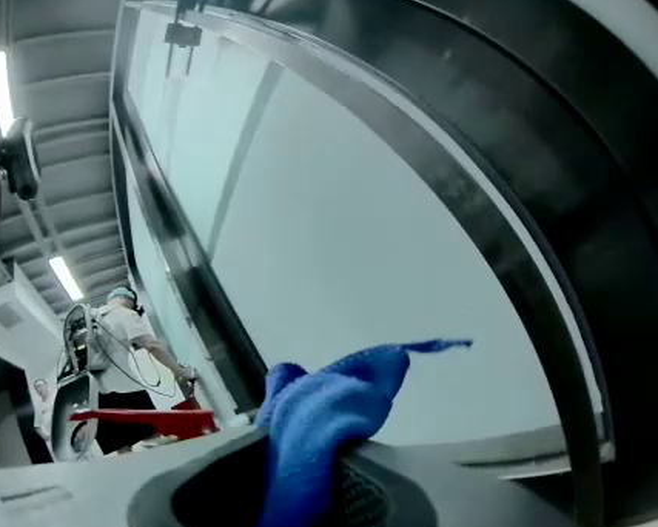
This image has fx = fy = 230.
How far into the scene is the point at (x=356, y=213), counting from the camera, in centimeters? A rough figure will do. 32 centimeters from the camera.
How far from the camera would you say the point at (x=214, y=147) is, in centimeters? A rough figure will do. Depth: 52 centimeters.
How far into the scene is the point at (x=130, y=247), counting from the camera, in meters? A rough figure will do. It's about 2.31 meters away.
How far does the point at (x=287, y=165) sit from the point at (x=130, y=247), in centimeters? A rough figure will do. Somewhere around 305 centimeters.
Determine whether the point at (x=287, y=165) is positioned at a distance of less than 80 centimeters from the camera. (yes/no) yes
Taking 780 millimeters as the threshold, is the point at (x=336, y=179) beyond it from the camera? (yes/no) no
